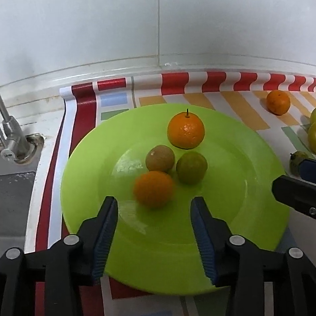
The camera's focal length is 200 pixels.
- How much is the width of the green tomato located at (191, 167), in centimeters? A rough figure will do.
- 3 centimetres
